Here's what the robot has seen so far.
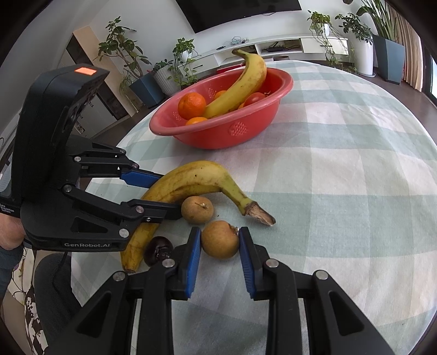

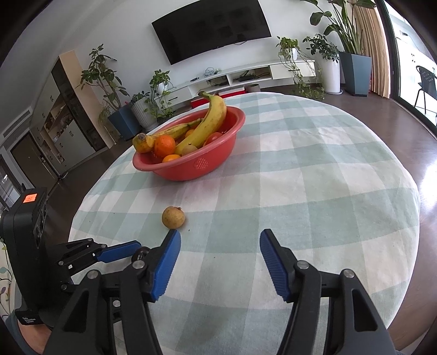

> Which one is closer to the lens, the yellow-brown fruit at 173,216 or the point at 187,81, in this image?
The yellow-brown fruit at 173,216.
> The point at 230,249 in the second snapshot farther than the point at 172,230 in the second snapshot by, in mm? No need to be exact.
44mm.
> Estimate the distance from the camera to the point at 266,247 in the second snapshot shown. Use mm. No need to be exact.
102mm.
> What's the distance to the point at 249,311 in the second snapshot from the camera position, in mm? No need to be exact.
107mm.
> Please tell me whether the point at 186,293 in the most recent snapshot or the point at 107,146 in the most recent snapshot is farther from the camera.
The point at 107,146 in the most recent snapshot.
